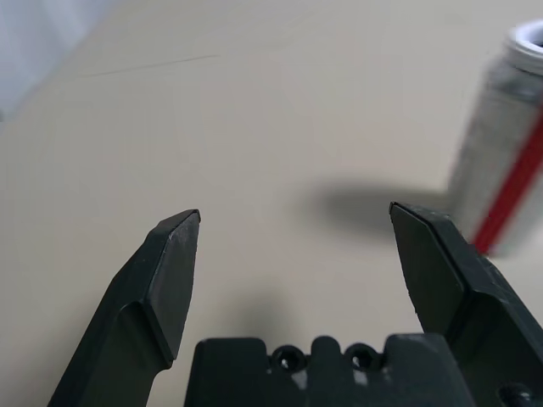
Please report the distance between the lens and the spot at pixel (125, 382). ~7.3 cm
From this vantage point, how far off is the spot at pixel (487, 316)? ~7.4 cm
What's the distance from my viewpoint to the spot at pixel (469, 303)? ~7.6 cm
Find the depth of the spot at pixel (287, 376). ~5.9 cm
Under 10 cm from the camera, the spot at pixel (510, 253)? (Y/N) N
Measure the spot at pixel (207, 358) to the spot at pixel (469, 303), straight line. ~5.9 cm
